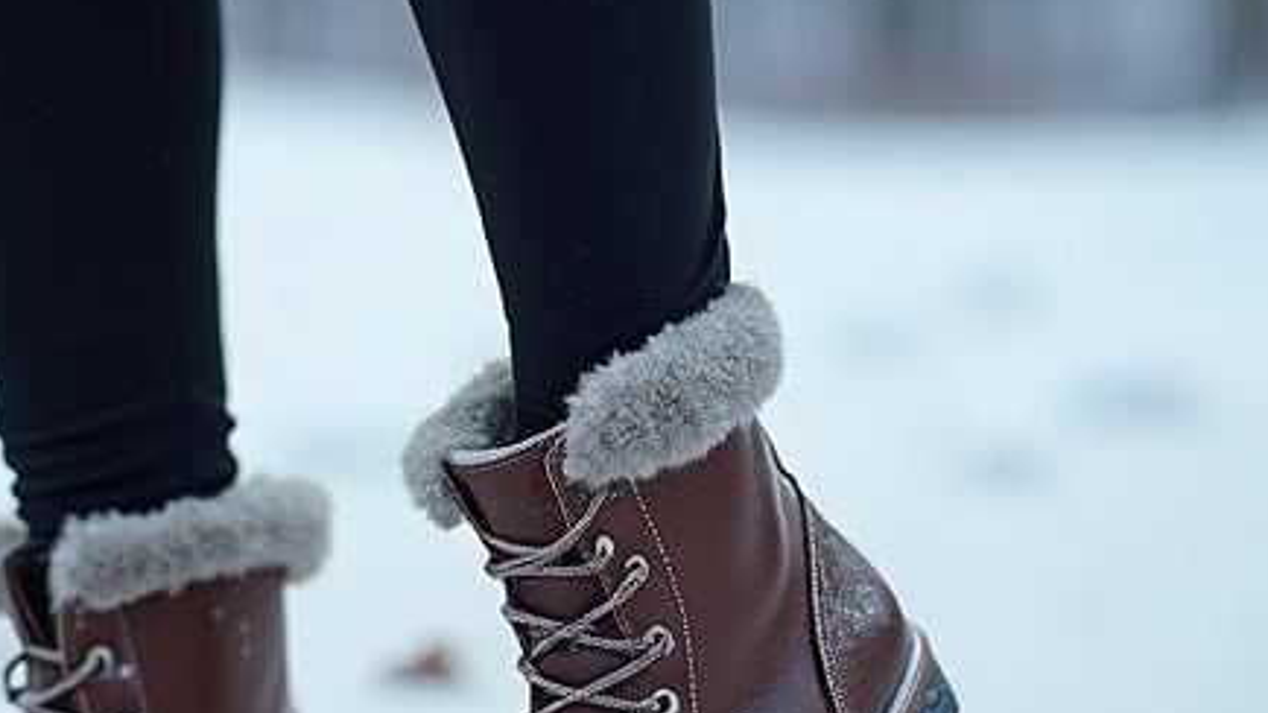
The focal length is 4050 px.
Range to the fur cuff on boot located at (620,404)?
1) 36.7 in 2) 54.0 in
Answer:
2) 54.0 in
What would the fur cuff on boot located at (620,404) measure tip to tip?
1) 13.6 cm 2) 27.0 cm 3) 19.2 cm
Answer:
1) 13.6 cm
